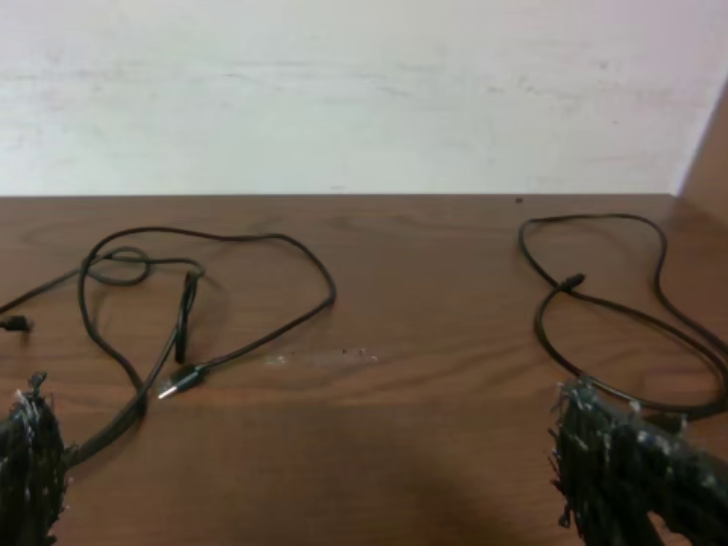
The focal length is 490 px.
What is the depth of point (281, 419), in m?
0.313
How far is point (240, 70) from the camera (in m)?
0.544
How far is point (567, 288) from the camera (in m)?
0.450
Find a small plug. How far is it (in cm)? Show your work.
Position in the image: (187, 378)
Endpoints: (165, 386), (204, 370)
Apparent size = √((204 - 165)² + (386 - 370)²) = 42 px
True size ≈ 2.8 cm
Depth = focal length × true size / apparent size = 490 × 2.8 / 42 = 32.7 cm
